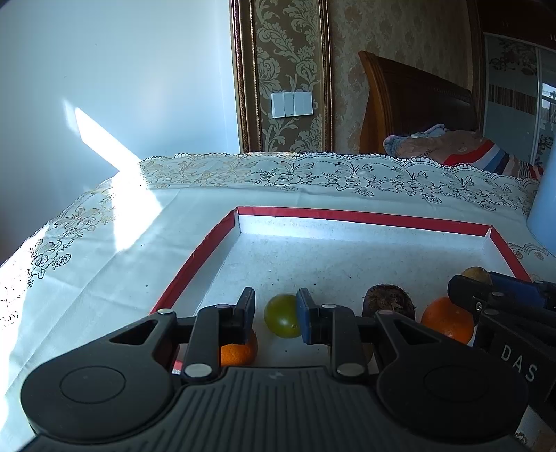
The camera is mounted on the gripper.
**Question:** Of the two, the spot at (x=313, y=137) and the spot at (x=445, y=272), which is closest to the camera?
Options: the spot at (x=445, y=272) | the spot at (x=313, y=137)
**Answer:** the spot at (x=445, y=272)

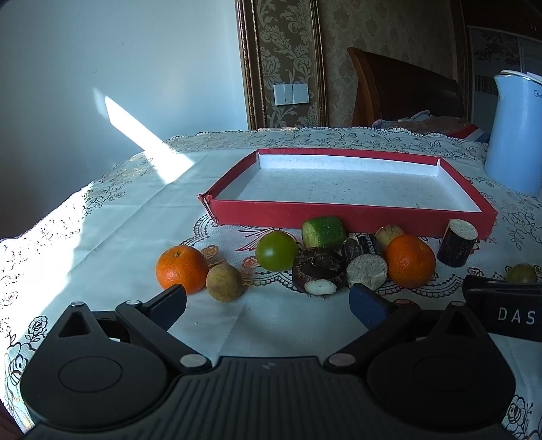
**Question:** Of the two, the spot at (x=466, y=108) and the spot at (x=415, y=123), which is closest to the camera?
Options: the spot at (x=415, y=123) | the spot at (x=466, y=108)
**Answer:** the spot at (x=415, y=123)

